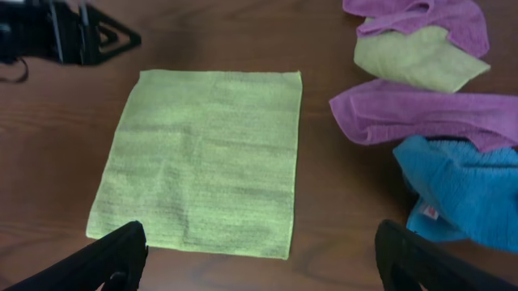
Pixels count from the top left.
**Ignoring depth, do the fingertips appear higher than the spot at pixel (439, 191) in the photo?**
No.

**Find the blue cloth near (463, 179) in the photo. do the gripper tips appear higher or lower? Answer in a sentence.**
In the photo, the gripper tips appear lower than the blue cloth near (463, 179).

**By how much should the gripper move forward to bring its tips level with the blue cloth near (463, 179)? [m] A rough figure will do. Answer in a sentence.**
Depth-wise, along the approach, the blue cloth near (463, 179) lies in front of the fingers by 0.19 m.

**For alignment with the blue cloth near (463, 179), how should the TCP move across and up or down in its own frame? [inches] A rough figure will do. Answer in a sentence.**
To line the gripper up with the blue cloth near (463, 179) in its own frame, it should move 9 in right and 4 in down.

